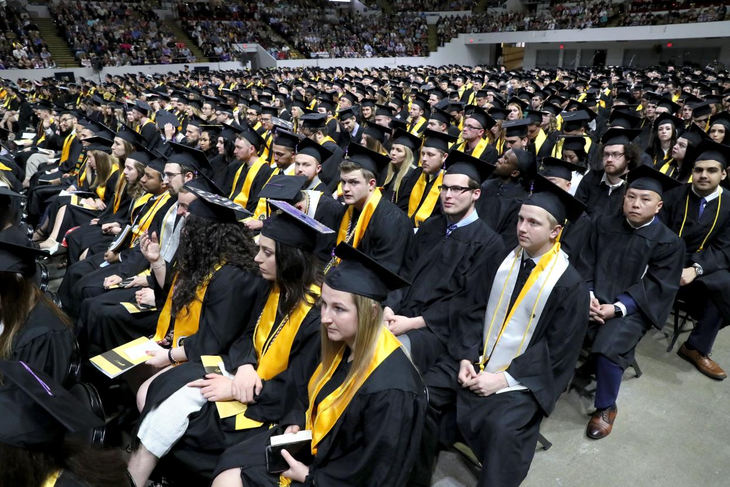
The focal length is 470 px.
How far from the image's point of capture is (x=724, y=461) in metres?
2.84

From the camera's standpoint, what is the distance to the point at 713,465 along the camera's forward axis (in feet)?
9.21

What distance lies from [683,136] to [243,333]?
526 cm

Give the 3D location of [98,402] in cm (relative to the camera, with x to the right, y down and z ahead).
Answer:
(-138, 82, 244)

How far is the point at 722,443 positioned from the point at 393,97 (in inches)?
399

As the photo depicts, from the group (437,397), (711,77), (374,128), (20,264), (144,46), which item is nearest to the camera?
(20,264)

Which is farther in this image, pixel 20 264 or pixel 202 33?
pixel 202 33

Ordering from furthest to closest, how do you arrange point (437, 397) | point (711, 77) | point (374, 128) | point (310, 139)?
point (711, 77) > point (374, 128) > point (310, 139) > point (437, 397)

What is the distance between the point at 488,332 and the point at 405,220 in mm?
1319

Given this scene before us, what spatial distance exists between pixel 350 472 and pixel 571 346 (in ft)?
4.92

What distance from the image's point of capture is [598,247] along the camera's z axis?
3.71m

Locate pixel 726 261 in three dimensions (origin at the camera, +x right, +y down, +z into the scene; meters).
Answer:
(2.92, 0.15, 3.81)

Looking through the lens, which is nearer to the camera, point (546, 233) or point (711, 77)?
point (546, 233)

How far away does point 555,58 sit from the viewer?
32.6 m

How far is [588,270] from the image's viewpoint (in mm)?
3766

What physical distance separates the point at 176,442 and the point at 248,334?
73 centimetres

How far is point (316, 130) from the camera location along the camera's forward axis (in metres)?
7.25

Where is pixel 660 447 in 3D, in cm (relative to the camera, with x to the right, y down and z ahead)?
(185, 128, 295)

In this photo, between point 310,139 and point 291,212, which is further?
point 310,139

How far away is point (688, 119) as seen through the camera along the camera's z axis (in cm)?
844

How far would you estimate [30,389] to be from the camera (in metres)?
1.44

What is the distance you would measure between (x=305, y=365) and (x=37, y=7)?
3116 cm

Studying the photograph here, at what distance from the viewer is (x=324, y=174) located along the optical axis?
7191mm
